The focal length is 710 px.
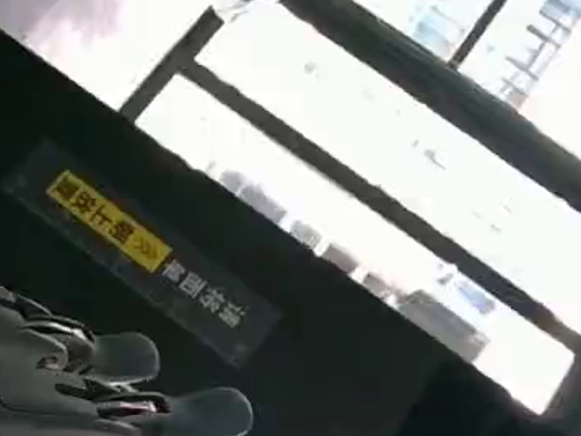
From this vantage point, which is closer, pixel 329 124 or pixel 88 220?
pixel 88 220

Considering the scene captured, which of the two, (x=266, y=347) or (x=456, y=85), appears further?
(x=456, y=85)

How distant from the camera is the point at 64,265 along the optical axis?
0.473 m

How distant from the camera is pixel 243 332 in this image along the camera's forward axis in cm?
48.2

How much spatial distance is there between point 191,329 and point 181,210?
0.087m

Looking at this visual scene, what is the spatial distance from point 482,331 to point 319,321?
7.770ft

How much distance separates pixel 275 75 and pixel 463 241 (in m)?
0.997

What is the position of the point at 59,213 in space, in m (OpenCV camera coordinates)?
(-0.164, -0.003, 0.484)

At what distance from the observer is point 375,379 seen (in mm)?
490

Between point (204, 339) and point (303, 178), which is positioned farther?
point (303, 178)

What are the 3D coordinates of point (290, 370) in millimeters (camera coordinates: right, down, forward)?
(-1, 104, 479)

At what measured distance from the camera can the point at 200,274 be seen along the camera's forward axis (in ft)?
1.608

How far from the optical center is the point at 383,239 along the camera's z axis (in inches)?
109.85

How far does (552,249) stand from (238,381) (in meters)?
2.585

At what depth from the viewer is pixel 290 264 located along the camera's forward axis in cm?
50.6

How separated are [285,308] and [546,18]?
9.641 ft

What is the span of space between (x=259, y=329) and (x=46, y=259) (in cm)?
15.5

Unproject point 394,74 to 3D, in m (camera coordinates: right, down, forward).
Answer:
(0.413, -0.585, 2.968)

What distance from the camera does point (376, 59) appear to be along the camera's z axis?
2975mm

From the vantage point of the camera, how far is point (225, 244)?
0.501 metres

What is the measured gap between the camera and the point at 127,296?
18.65 inches
